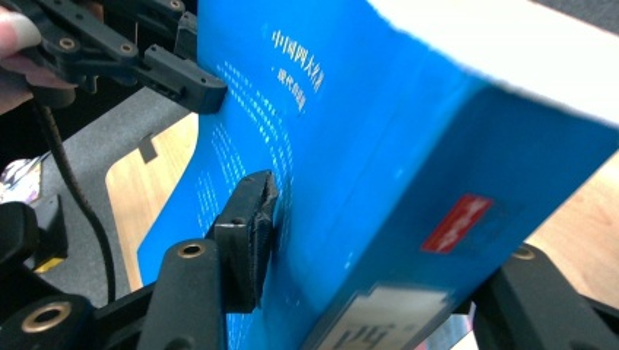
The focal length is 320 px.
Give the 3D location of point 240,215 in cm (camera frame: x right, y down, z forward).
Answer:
(-1.6, 0.9, 7.4)

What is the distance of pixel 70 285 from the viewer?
112.9 cm

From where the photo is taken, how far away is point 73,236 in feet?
4.046

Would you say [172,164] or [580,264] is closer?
[580,264]

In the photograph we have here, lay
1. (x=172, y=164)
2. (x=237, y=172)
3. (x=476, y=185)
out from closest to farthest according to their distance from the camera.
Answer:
(x=476, y=185) < (x=237, y=172) < (x=172, y=164)

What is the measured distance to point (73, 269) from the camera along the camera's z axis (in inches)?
45.54

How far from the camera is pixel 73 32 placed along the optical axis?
14.3cm

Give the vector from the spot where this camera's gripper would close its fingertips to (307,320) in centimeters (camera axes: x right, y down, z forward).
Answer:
(-0.9, 2.4, -4.5)

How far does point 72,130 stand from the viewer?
1.375m

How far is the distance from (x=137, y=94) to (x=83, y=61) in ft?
5.415

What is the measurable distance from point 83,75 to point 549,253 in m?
0.345

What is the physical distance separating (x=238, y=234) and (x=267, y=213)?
0.015 m

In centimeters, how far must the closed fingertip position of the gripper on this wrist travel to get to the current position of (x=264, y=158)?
3.3

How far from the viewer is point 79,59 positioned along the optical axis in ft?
0.456

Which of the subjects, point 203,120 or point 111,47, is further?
point 203,120

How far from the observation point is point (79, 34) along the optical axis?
142 mm

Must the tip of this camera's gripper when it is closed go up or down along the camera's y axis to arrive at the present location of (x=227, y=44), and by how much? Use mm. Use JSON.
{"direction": "up", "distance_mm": 69}

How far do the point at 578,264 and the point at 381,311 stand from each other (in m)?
0.279

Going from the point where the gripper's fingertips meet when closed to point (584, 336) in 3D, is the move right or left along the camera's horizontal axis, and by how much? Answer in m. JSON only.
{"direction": "right", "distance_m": 0.033}

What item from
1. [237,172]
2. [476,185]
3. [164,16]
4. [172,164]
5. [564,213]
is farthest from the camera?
[172,164]

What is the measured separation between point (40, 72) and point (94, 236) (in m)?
1.258

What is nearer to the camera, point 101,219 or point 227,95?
point 227,95

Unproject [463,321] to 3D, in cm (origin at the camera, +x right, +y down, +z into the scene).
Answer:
(11.1, 10.6, 22.7)

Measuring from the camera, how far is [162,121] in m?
1.415

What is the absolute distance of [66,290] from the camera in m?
1.124

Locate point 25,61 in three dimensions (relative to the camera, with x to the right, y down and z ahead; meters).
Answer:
(-0.148, -0.059, 0.164)
